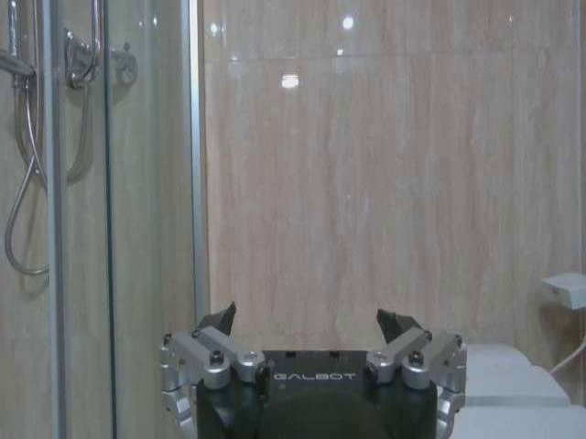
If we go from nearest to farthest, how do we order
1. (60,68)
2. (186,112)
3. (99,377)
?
(60,68), (99,377), (186,112)

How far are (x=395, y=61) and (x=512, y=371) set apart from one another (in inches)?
25.26

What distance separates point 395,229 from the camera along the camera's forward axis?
847mm

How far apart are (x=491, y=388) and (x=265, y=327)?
21.51 inches

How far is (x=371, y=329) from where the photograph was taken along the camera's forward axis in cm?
84.8

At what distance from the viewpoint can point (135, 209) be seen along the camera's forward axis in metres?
0.576

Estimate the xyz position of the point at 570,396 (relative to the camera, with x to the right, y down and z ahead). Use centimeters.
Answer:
(76.4, 35.3, 81.1)

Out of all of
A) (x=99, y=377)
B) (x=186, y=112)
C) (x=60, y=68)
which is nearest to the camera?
(x=60, y=68)

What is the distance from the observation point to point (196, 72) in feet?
2.726

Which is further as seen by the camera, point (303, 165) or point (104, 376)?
point (303, 165)

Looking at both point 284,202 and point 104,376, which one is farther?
point 284,202

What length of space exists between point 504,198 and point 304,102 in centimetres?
60.5

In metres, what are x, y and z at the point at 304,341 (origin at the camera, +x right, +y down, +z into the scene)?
(0.032, 0.249, 0.845)

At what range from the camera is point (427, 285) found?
84.5 centimetres

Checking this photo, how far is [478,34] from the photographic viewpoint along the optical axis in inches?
32.60

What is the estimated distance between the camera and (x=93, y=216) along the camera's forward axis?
0.477 metres

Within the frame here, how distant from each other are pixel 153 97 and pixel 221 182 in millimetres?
263

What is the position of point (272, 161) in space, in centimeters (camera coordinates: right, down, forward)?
(-6.0, -13.7, 85.9)

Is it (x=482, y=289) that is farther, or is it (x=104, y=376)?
(x=482, y=289)

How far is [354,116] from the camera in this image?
0.844 metres

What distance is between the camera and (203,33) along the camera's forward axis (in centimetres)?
86.1

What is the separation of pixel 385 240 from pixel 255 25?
596 mm

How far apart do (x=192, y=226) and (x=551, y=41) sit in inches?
42.44
